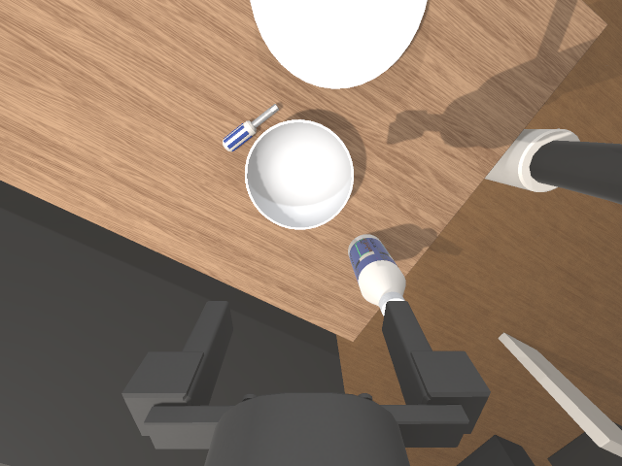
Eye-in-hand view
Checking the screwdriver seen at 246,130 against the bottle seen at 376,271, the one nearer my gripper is the bottle.
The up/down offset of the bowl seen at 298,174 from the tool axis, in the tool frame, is 0.3 cm up.
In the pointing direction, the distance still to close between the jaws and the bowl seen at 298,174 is 29.4 cm.
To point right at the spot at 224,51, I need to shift 10.9 cm to the left and 15.9 cm up.
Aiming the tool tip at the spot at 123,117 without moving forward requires 25.8 cm to the left and 8.1 cm up.
